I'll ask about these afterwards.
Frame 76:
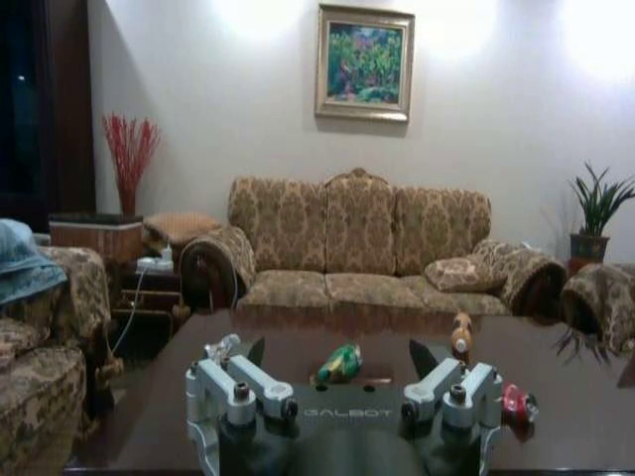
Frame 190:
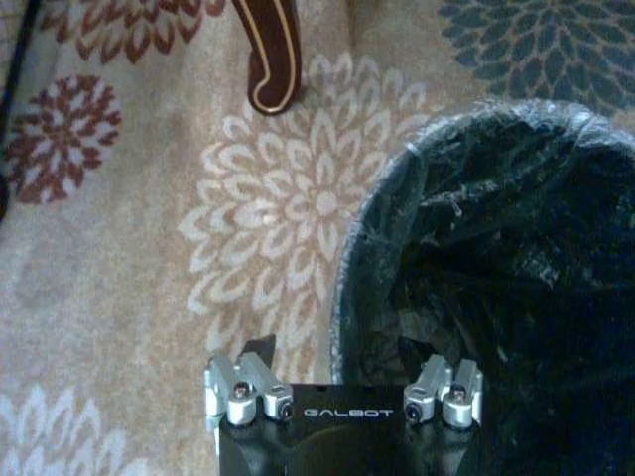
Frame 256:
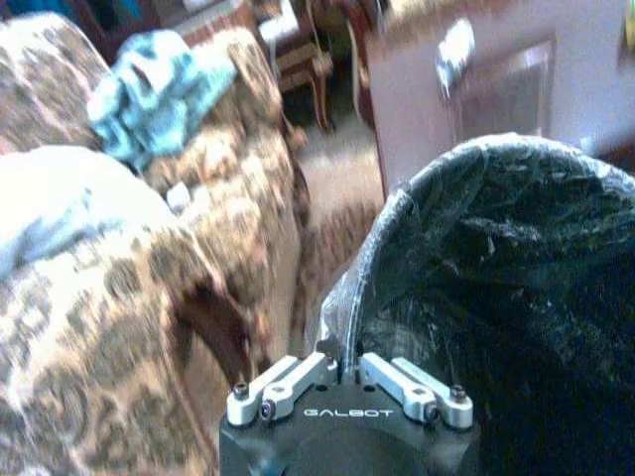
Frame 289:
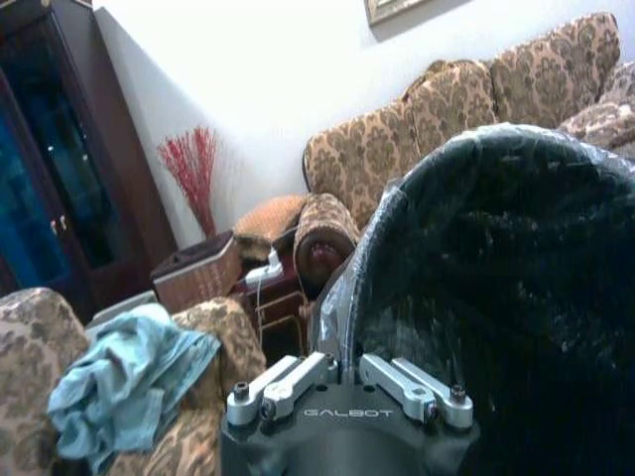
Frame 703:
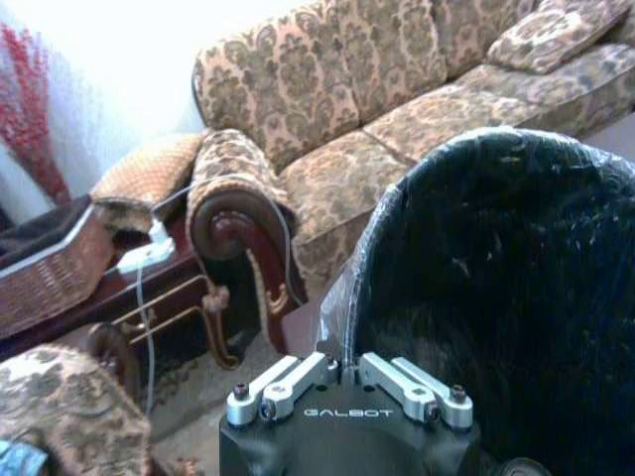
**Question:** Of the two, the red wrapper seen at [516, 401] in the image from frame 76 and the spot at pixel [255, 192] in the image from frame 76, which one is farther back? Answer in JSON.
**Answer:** {"estimate": "spot at pixel [255, 192] in the image from frame 76"}

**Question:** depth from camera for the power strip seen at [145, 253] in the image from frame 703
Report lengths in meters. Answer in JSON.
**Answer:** {"estimate_m": 1.25}

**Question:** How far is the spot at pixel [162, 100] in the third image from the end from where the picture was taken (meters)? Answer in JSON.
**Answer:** {"estimate_m": 1.06}

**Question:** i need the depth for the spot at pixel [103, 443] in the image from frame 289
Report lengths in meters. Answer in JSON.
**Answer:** {"estimate_m": 0.95}

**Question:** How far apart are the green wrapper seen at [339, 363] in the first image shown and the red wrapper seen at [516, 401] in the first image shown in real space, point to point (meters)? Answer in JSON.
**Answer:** {"estimate_m": 0.47}

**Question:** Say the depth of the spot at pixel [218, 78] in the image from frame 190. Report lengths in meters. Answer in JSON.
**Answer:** {"estimate_m": 0.62}

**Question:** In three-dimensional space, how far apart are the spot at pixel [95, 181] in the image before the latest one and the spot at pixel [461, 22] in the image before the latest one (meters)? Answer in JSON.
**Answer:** {"estimate_m": 2.60}

